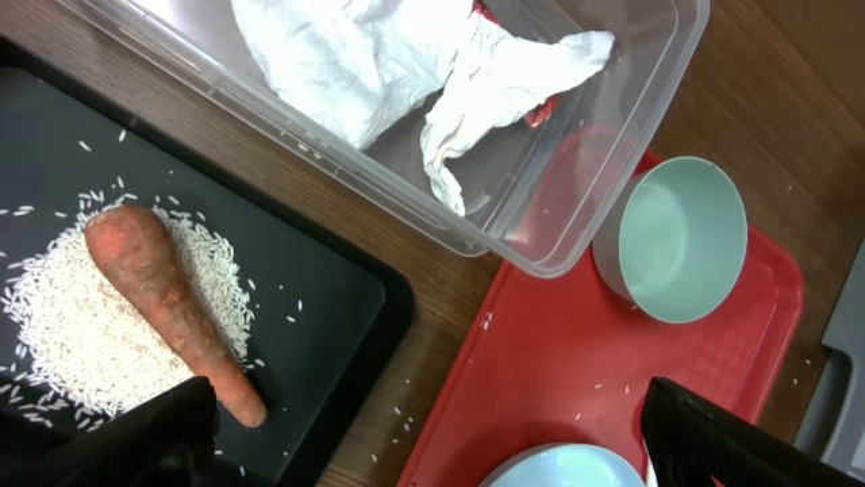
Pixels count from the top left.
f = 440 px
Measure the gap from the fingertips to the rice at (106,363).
About 24.2 centimetres.

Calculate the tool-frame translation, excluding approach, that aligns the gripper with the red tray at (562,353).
Shift 10.1 centimetres right and 15.4 centimetres down.

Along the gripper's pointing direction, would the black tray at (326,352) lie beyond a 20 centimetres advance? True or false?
false

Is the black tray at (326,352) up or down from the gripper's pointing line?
It's down in the gripper's frame.

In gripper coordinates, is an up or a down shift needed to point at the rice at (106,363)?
It's down.

